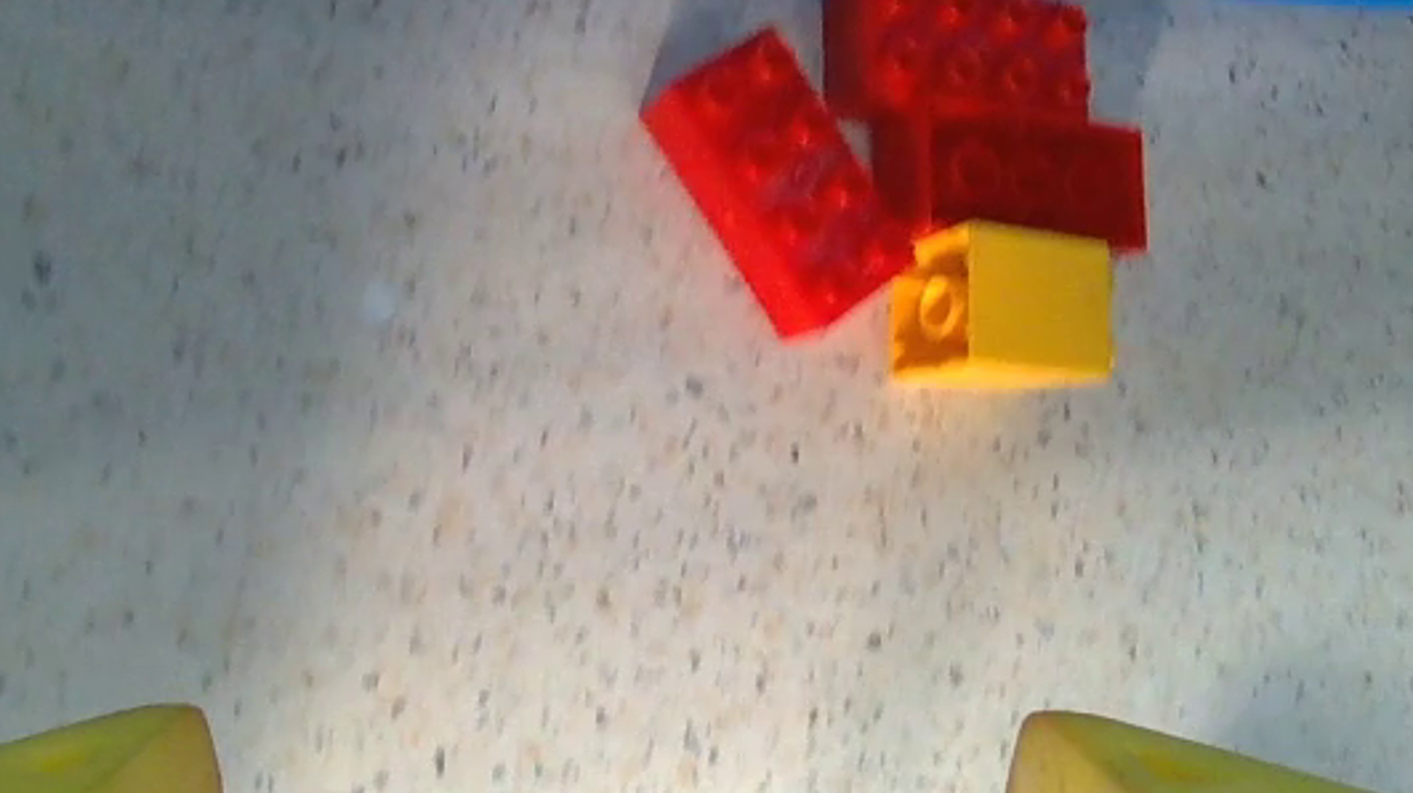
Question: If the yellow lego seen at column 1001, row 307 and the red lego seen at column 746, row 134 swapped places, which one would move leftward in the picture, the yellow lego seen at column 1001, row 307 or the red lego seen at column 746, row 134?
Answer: The yellow lego

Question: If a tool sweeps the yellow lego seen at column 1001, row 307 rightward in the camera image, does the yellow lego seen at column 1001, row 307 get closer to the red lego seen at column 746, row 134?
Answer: No

